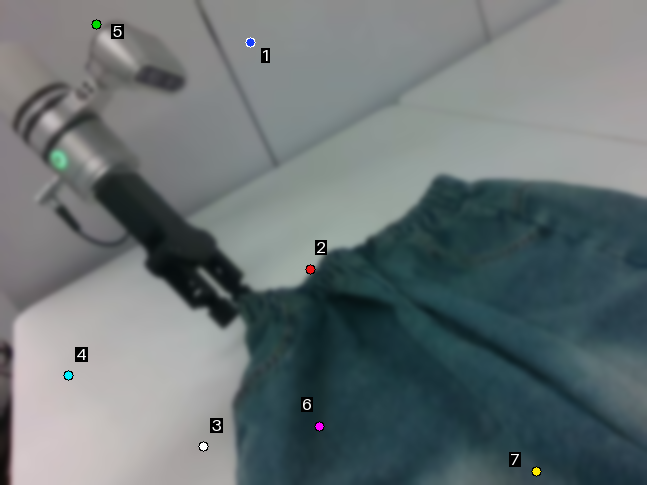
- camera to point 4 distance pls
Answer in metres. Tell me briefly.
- 0.637m or so.
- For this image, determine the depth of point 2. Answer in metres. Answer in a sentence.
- I'd estimate 0.621m.
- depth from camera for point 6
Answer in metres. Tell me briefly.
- About 0.401m.
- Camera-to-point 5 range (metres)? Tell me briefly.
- 0.786m.
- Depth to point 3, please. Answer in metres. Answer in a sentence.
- I'd say 0.459m.
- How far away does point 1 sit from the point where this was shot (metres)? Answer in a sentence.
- I'd say 0.867m.
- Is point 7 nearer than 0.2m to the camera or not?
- no
